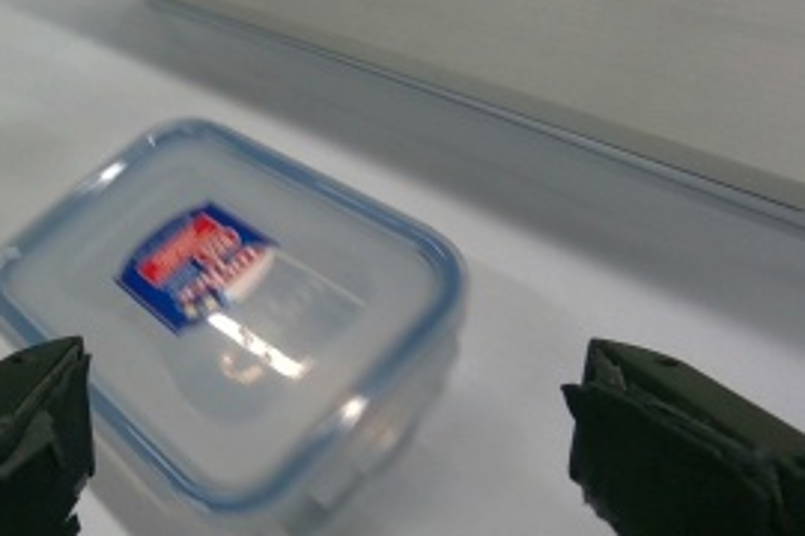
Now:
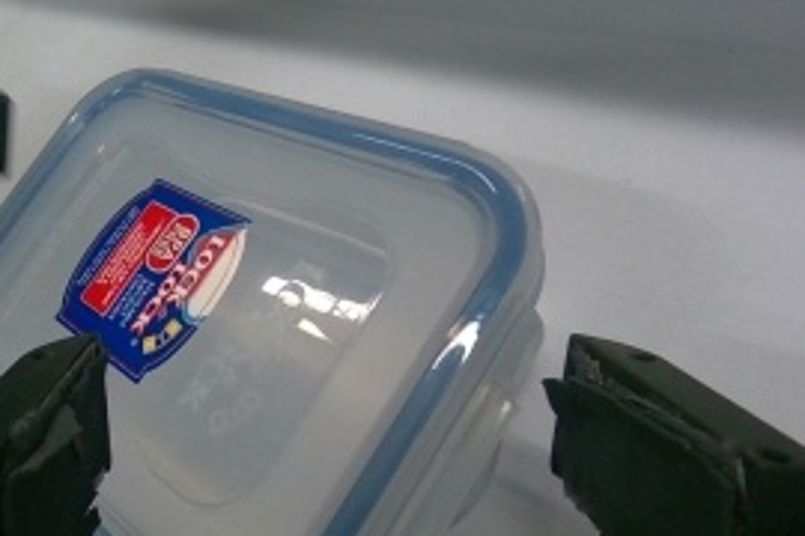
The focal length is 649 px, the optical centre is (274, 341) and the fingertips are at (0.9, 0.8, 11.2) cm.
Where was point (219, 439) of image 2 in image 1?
[231, 380]
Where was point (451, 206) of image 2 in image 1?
[415, 265]
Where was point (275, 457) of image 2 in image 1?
[271, 398]
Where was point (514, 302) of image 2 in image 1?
[445, 331]
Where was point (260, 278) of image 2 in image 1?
[279, 283]
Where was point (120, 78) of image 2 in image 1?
[188, 121]
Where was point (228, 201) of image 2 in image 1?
[261, 226]
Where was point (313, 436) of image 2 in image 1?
[297, 392]
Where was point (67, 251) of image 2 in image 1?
[128, 235]
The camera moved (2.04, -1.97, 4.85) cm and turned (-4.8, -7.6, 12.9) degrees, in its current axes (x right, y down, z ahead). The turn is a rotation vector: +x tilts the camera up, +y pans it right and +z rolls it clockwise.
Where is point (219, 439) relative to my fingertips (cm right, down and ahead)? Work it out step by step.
In image 1: (231, 380)
Lens distortion: small
With the camera's turn undone = (231, 380) rotated by (4.8, 7.6, -12.9) degrees = (320, 325)
Shift in y = 325 - 439 = -114 px
Pixels from centre = 325 - 341 = -16 px
Depth = (focal length · move down - pixels from centre · move ahead) / shift = (649 · (-1.97) - (-16) · 4.85) / (-114) = (-1278.53 - (-77.6)) / (-114) = -1200.93 / (-114) = 10.5 cm
Right of the camera = (x - centre x) · depth / focal length = (219 - 274) · 10.5 / 649 = -0.9 cm
Down from the camera = (y - centre y) · depth / focal length = (439 - 341) · 10.5 / 649 = 1.6 cm
From the fingertips = (right, down, depth) - fingertips = (-0.9, 1.6, 10.5) - (0.9, 0.8, 11.2) = (-1.8, 0.8, -0.7) cm
Between the fingers? yes
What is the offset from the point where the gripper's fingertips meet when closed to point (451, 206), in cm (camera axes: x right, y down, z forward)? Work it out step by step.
In image 1: (415, 265)
Lens distortion: small
With the camera's turn undone = (415, 265) rotated by (4.8, 7.6, -12.9) degrees = (482, 164)
Shift in y = 164 - 206 = -42 px
Pixels from centre = 164 - 341 = -177 px
Depth = (focal length · move down - pixels from centre · move ahead) / shift = (649 · (-1.97) - (-177) · 4.85) / (-42) = (-1278.53 - (-858.45)) / (-42) = -420.08 / (-42) = 10.0 cm
Right of the camera = (x - centre x) · depth / focal length = (451 - 274) · 10.0 / 649 = 2.7 cm
Down from the camera = (y - centre y) · depth / focal length = (206 - 341) · 10.0 / 649 = -2.1 cm
From the fingertips = (right, down, depth) - fingertips = (2.7, -2.1, 10.0) - (0.9, 0.8, 11.2) = (1.8, -2.9, -1.2) cm
Between the fingers? no
